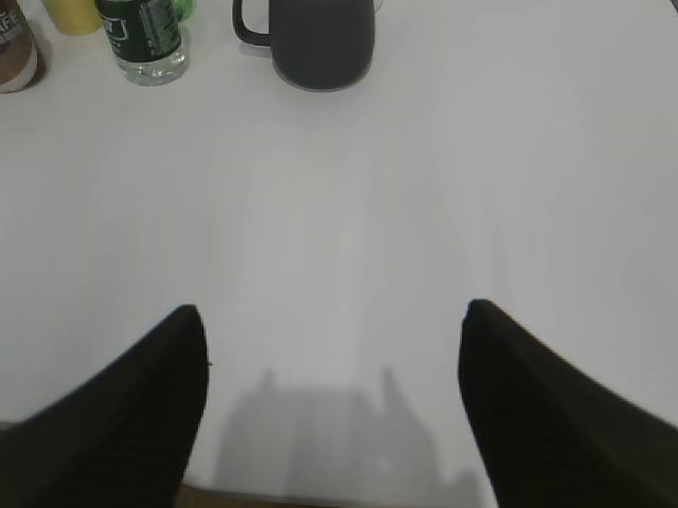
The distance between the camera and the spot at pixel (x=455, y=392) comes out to 11.2 inches.
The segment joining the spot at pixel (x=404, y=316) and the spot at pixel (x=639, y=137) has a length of 9.1 inches.
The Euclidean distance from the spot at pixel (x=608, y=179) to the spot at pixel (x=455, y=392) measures 7.6 inches.
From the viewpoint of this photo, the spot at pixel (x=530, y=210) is 13.8 inches away.
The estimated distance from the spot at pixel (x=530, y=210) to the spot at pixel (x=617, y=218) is 2.2 inches.
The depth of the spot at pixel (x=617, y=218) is 13.6 inches.
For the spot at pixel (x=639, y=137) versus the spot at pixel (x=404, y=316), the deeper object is the spot at pixel (x=639, y=137).
